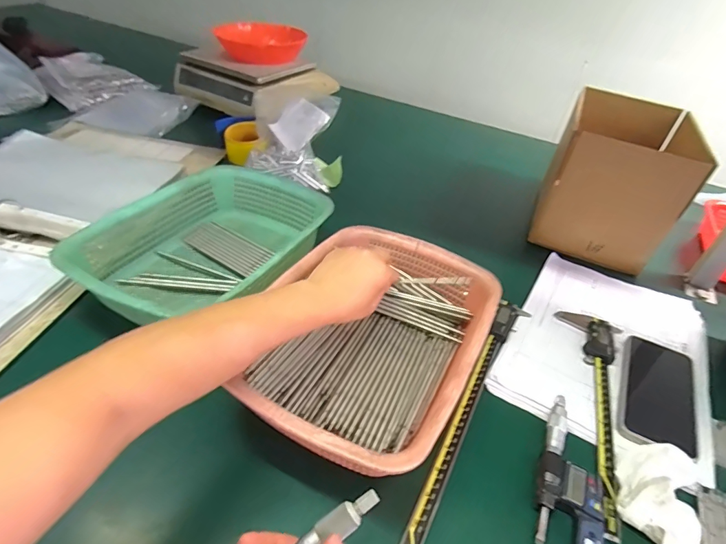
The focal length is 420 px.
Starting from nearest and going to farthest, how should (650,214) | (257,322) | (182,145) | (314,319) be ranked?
1. (257,322)
2. (314,319)
3. (650,214)
4. (182,145)

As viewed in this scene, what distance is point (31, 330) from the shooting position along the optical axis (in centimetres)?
46.6

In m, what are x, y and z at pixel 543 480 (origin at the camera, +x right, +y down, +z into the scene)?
(0.162, 0.188, 0.375)

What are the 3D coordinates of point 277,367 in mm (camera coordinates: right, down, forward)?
(-89, 100, 442)

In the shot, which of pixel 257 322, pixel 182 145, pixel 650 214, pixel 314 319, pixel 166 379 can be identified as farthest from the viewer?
pixel 182 145

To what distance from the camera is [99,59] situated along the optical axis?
39.09 inches

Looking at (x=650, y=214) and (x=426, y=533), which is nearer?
(x=426, y=533)

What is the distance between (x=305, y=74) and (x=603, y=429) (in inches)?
36.45

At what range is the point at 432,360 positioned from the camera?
0.473 meters

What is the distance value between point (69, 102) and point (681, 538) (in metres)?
1.168

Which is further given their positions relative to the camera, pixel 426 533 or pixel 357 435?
pixel 357 435

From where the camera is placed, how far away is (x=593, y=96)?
72.1 centimetres

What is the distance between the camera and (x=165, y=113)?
2.889 ft

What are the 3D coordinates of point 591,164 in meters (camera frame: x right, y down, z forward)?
(0.324, -0.153, 0.591)

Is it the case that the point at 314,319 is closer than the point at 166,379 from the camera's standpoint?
No

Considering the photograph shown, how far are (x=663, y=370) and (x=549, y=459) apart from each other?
464mm

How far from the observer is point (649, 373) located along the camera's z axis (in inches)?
28.53

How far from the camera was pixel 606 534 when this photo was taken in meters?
0.354

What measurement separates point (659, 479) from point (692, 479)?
0.170 feet

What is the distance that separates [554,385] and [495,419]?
9.1cm

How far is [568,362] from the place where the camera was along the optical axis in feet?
1.636

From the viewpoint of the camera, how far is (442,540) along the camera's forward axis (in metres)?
0.343

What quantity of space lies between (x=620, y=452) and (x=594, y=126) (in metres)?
0.579
